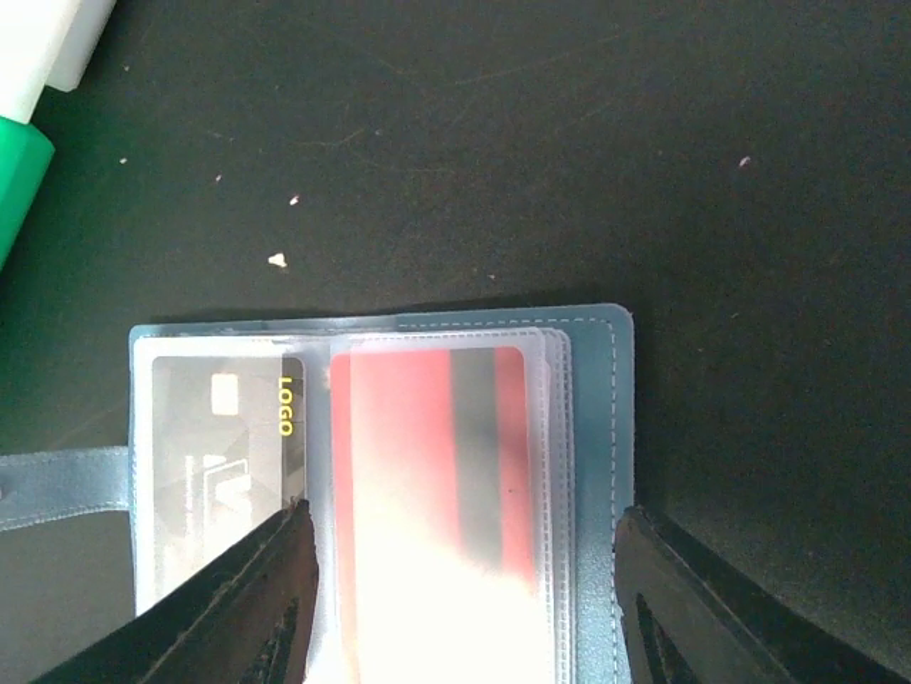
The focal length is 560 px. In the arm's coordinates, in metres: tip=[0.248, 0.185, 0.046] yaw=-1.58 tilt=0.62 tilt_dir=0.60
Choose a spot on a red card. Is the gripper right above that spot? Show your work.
Red card: pixel (434, 523)
Going straight down, the gripper lands at: (512, 503)
Error right in the image ≈ -0.019 m
Error up in the image ≈ -0.006 m
Image right, in the arm's axes = (cos(yaw), sin(yaw)) = (cos(-1.58), sin(-1.58)) = (-0.009, -1.000)
Image up, in the arm's axes = (-sin(yaw), cos(yaw)) = (1.000, -0.009)
Move = error right × image right + error up × image up = -0.019 × (-0.009, -1.000) + (-0.006) × (1.000, -0.009) = (-0.006, 0.019) m
Target = tip + move = (0.248, 0.185) + (-0.006, 0.019) = (0.242, 0.204) m
Distance to move = √((-0.006)² + 0.019²) = 0.01992 m
Lined up (within 0.02 m)? 0.01992 < 0.02, so yes
